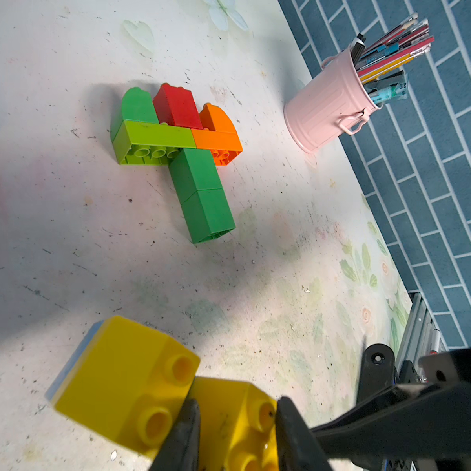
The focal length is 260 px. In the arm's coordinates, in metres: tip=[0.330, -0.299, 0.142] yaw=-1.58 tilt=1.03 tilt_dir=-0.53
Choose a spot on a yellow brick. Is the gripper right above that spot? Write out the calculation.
Yellow brick: pixel (237, 422)
Going straight down, the gripper lands at: (237, 402)
Offset right in the image ≈ -0.009 m
Offset up in the image ≈ -0.003 m
Image right, in the arm's axes = (cos(yaw), sin(yaw)) = (cos(-1.58), sin(-1.58)) = (-0.009, -1.000)
Image up, in the arm's axes = (-sin(yaw), cos(yaw)) = (1.000, -0.009)
Move = offset right × image right + offset up × image up = -0.009 × (-0.009, -1.000) + (-0.003) × (1.000, -0.009) = (-0.003, 0.009) m
New position = tip + move = (0.330, -0.299) + (-0.003, 0.009) = (0.327, -0.290) m
Length of the move = √((-0.003)² + 0.009²) = 0.009 m
Lined up (within 0.02 m)? 0.009 < 0.02, so yes
